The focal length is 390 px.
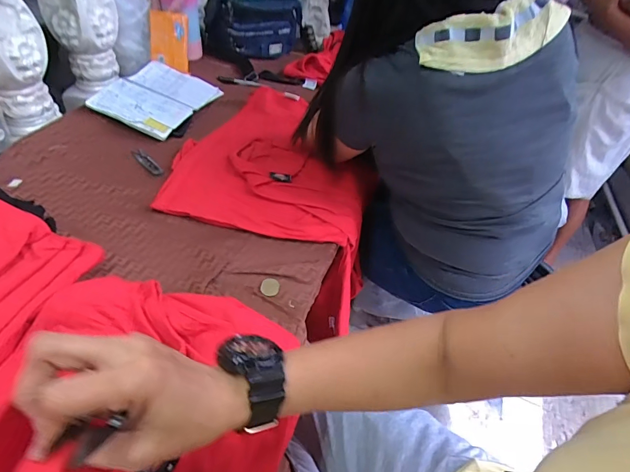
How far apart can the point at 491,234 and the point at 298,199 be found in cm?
33.2

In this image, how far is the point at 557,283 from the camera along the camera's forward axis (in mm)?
285

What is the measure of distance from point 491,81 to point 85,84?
2.848 feet

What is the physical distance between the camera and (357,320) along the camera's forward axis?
1282 millimetres

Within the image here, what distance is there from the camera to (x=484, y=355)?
1.008ft

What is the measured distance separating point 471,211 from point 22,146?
2.639 ft

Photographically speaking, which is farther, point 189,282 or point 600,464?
point 189,282

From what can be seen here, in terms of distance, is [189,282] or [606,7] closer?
[189,282]

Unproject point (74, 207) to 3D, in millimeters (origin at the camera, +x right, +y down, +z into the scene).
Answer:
(-385, -45, 625)

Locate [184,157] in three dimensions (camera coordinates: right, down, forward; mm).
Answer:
(-251, -151, 750)

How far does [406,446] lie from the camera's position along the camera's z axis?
50.0 cm

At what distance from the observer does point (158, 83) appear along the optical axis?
0.902 meters

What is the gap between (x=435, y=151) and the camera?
57.2cm

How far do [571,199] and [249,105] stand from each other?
3.561 feet

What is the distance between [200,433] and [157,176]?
566 mm

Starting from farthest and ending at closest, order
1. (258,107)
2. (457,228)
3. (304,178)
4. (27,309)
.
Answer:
(258,107) > (304,178) > (457,228) > (27,309)

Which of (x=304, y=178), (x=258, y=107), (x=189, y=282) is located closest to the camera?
(x=189, y=282)

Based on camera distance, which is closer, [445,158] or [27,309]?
[27,309]

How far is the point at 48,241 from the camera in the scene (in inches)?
19.84

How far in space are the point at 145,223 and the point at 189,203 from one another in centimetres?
7.6

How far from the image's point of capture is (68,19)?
2.646 ft

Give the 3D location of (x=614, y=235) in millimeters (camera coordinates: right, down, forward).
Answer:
(1403, -4, 1830)

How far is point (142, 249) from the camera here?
588 millimetres
